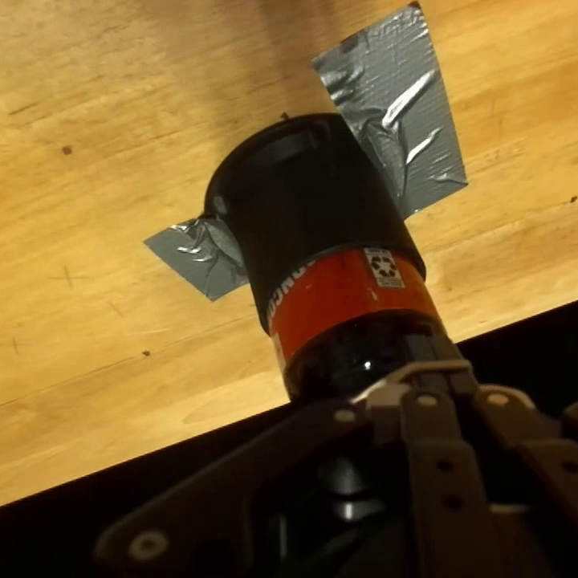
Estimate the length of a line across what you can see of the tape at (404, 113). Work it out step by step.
Actual span ≈ 4.7 cm
Opposite edges: (356, 138), (445, 91)
Apparent span = √((445 - 356)² + (138 - 91)²) = 101 px
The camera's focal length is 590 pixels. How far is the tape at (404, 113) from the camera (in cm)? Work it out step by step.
Distance = focal length · actual span / apparent span = 590 · 4.7 / 101 = 27.5 cm
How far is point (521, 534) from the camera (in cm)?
9.0
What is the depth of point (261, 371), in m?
0.45
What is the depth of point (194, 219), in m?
0.30
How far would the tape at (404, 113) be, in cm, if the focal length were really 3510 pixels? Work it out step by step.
Distance = focal length · actual span / apparent span = 3510 · 4.7 / 101 = 163.3 cm
